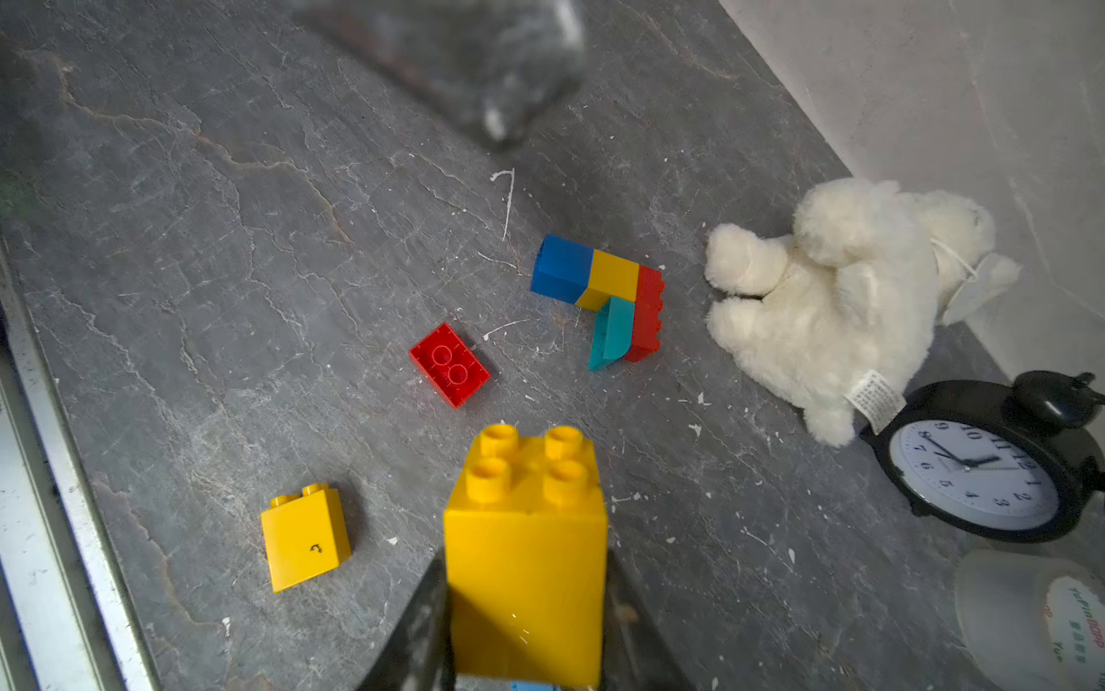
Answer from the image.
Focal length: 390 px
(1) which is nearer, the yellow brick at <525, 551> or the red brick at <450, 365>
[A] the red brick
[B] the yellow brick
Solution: B
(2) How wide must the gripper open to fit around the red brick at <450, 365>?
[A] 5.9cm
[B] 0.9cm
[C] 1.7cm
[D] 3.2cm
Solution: D
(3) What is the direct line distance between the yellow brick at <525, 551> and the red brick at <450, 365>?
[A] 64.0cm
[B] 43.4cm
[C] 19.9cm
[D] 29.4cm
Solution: C
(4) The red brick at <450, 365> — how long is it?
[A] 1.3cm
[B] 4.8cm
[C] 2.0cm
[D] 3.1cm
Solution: B
